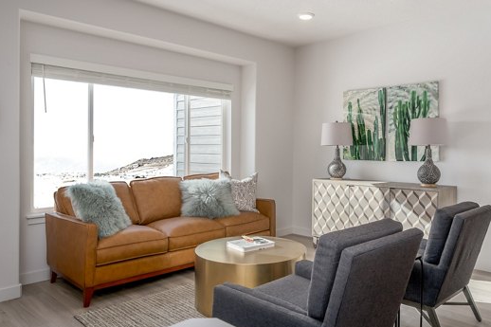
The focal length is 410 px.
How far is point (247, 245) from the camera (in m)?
3.229
